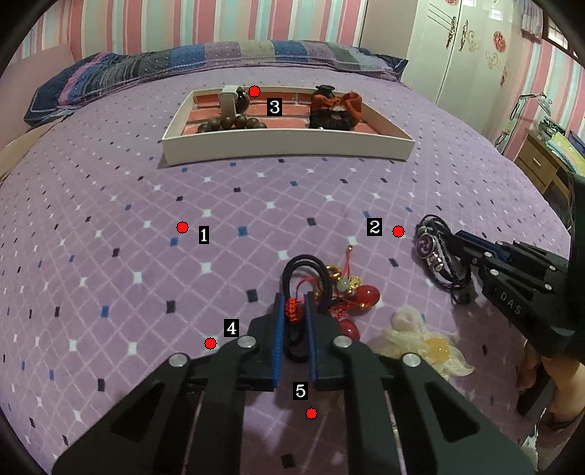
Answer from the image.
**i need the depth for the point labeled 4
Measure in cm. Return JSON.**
{"value_cm": 11.1}

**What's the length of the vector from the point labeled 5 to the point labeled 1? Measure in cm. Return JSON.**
{"value_cm": 15.5}

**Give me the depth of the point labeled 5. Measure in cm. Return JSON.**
{"value_cm": 9.0}

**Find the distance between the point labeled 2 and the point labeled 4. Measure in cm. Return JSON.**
{"value_cm": 16.9}

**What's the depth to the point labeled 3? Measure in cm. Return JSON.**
{"value_cm": 37.0}

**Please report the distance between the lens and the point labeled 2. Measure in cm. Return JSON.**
{"value_cm": 18.2}

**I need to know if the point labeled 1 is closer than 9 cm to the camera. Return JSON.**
{"value": false}

